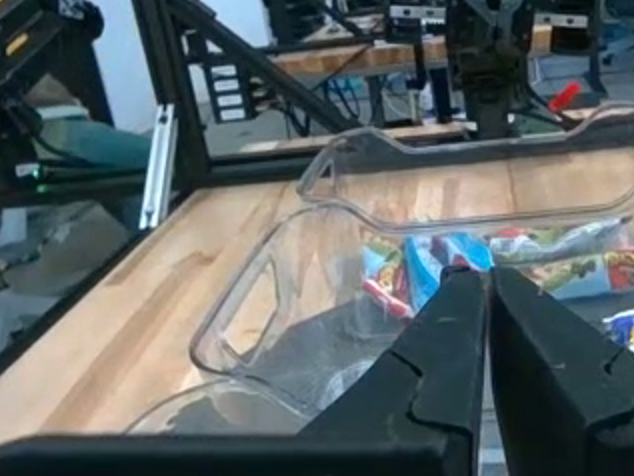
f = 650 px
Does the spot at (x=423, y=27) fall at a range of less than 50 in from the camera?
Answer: Yes.
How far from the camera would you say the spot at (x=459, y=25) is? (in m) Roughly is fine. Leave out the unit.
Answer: 0.53
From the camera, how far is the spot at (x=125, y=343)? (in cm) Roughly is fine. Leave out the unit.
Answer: 51
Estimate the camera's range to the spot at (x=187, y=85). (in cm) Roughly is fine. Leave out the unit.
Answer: 78
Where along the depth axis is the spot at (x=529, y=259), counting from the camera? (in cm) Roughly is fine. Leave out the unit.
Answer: 47
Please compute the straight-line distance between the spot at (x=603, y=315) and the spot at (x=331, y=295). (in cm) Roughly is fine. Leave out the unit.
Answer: 21
